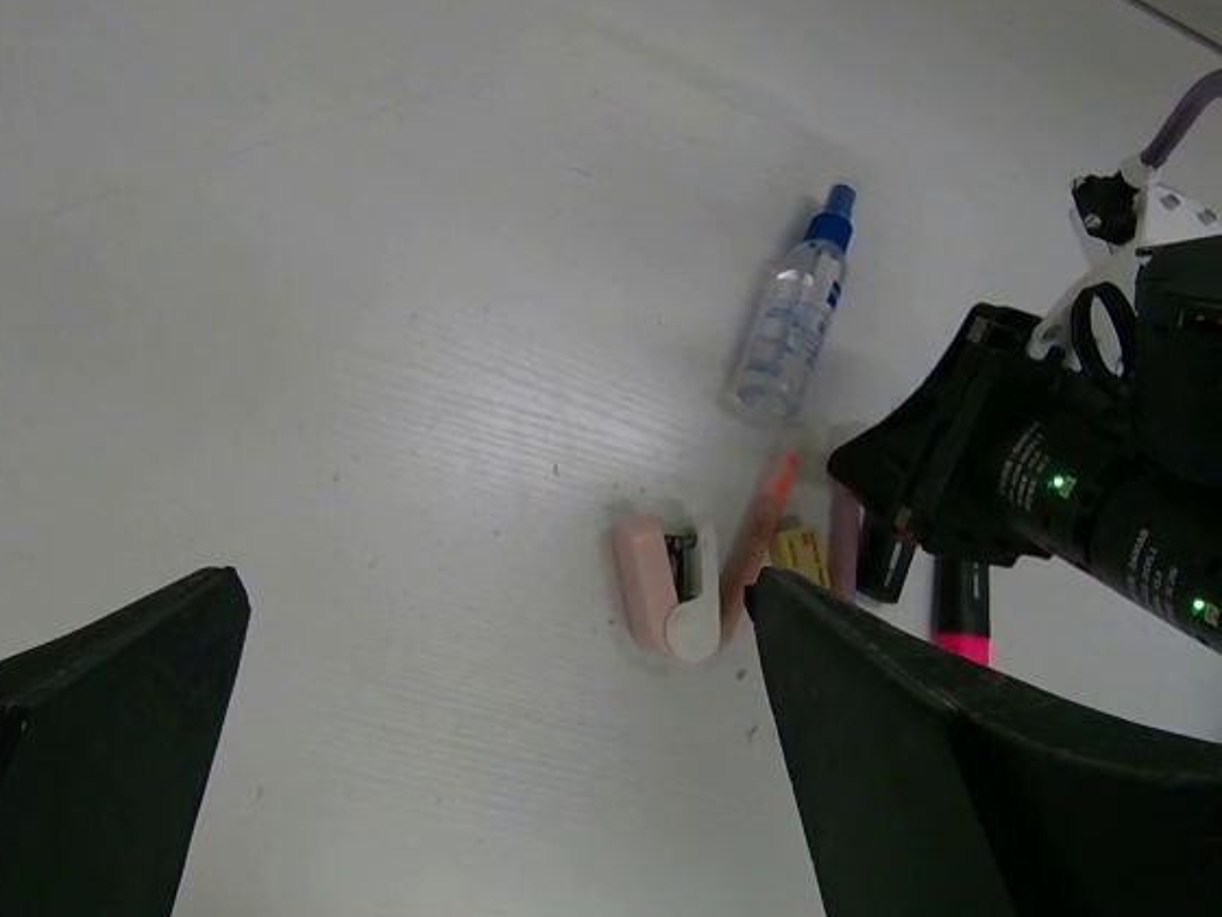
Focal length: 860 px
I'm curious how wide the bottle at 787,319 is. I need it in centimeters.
3.8 cm.
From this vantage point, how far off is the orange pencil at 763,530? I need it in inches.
16.1 in.
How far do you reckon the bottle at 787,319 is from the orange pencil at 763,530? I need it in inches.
4.0 in.
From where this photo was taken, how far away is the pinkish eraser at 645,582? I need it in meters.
0.368 m.
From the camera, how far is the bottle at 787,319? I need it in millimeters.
407 mm.
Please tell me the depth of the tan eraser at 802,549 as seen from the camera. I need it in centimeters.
40.9 cm.
